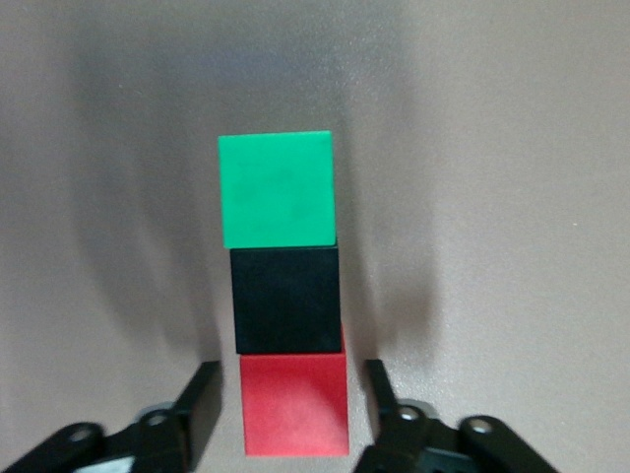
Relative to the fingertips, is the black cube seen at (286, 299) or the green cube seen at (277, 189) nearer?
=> the black cube
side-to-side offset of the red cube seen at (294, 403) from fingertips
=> right: 3 millimetres
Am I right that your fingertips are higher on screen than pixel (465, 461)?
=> yes
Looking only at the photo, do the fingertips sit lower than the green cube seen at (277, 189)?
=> yes
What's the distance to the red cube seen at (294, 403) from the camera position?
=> about 117 millimetres
